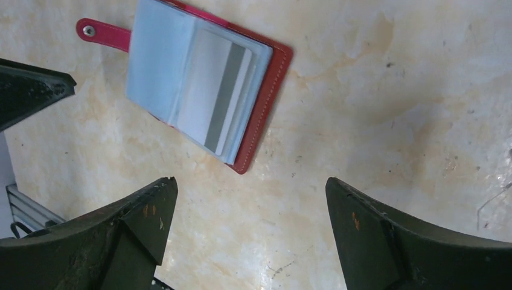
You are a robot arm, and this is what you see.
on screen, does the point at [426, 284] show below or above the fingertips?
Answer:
below
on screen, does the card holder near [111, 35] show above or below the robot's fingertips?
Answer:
above
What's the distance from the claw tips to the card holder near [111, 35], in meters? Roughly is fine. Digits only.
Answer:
0.21
